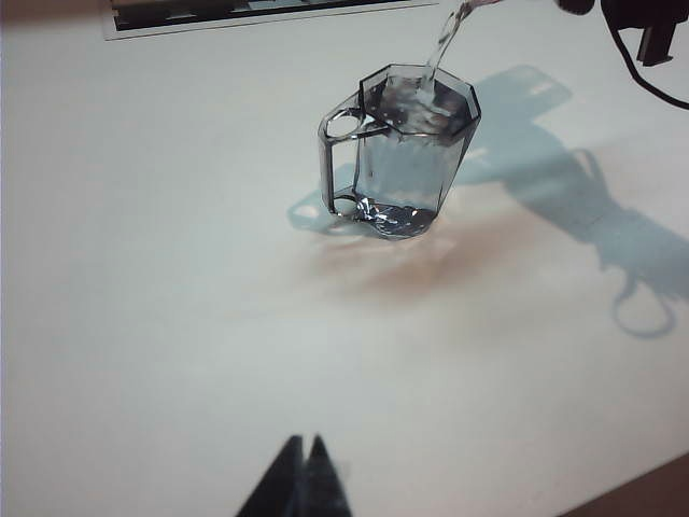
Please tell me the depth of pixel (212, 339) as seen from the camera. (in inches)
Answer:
12.3 inches
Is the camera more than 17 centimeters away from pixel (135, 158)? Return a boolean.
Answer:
true
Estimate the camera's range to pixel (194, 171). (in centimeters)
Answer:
40.5 centimeters
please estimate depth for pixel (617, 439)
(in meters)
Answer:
0.294 meters
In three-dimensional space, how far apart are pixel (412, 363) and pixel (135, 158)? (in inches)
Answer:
11.1 inches
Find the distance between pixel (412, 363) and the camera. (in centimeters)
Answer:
31.4 centimeters
